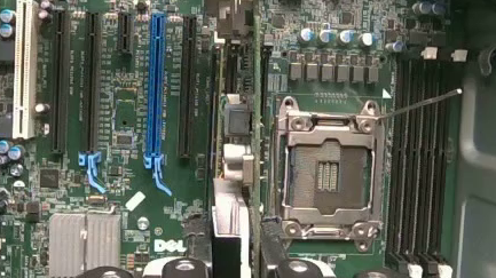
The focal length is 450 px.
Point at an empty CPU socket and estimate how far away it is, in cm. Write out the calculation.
Pixel: (331, 169)
Opposite edges: (325, 238), (330, 113)
Size in the image = √((330 − 325)² + (238 − 113)²) = 125 px
True size ≈ 8.3 cm
Depth = focal length × true size ÷ size in the image = 450 × 8.3 ÷ 125 = 29.9 cm
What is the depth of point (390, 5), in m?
0.301
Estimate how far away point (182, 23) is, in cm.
29.2
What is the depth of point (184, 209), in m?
0.297
